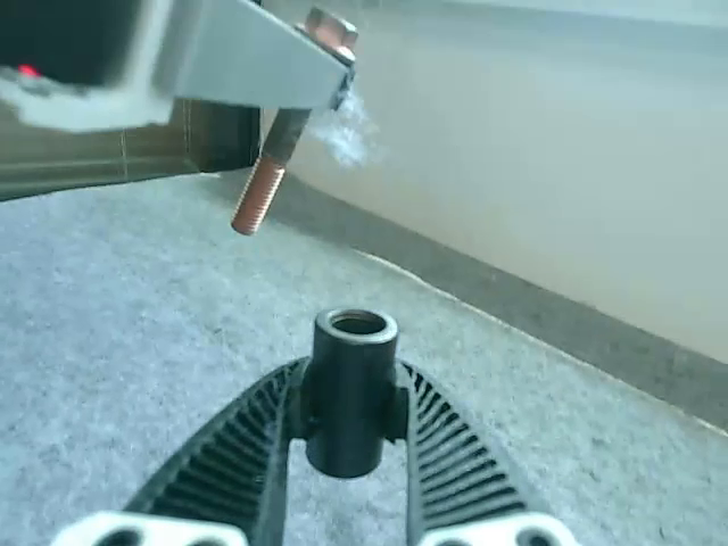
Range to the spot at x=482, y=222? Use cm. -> Its depth is about 55.1 cm.
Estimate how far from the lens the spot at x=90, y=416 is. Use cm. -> Close to 29.7 cm.
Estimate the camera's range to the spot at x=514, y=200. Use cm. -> Its depth is about 52.0 cm.
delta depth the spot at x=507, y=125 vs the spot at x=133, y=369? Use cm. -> That's about 16.6 cm.
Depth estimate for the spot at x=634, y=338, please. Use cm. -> Its depth is about 44.6 cm.
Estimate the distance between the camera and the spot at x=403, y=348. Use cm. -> It's 39.1 cm away.
